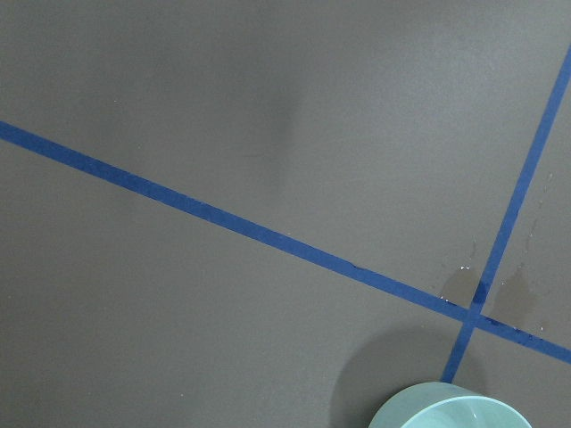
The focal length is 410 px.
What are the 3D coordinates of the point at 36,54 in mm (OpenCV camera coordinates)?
(-149, -97, 247)

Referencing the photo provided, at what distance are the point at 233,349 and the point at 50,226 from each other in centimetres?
13.9

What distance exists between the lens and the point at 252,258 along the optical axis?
274 millimetres

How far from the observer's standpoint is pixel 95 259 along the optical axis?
259 mm

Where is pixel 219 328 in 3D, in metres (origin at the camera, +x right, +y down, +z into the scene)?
(-0.044, 0.075, 0.274)

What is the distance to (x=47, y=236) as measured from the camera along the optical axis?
0.254m

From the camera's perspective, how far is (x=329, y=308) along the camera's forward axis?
0.284 metres

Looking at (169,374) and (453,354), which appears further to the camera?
(453,354)

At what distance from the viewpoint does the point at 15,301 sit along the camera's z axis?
0.832 feet

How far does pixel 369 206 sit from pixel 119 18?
7.81 inches

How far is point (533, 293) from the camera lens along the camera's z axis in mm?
307

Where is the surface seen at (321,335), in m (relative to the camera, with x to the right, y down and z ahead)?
(0.025, 0.082, 0.285)

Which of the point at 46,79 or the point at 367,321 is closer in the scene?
the point at 46,79

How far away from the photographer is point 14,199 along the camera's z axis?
25.0cm

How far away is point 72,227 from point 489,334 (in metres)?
0.296

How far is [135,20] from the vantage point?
0.833 feet

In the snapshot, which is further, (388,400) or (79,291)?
(388,400)

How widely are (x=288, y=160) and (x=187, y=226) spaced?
7.8 cm

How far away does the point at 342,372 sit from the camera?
11.35 inches

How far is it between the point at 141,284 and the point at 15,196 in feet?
0.301

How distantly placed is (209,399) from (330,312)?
0.326 ft
